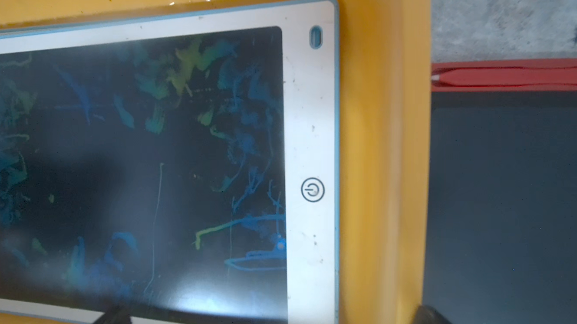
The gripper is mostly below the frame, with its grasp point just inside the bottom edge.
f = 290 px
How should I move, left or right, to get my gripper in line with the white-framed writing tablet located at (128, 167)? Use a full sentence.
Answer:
The white-framed writing tablet located at (128, 167) lies to the gripper's left.
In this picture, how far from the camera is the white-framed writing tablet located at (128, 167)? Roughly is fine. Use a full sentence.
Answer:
The white-framed writing tablet located at (128, 167) sits 16cm from the camera.
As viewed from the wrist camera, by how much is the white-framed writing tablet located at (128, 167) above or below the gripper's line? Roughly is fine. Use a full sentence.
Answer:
In the gripper frame, the vertical correction needed to align with the white-framed writing tablet located at (128, 167) is 1cm up.
